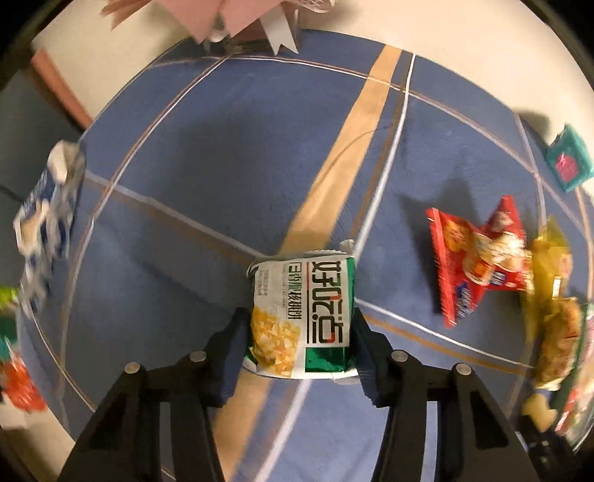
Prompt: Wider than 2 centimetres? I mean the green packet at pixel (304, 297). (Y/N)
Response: Y

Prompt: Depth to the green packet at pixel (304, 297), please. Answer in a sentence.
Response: Measured from the camera, the green packet at pixel (304, 297) is 4.2 inches away.

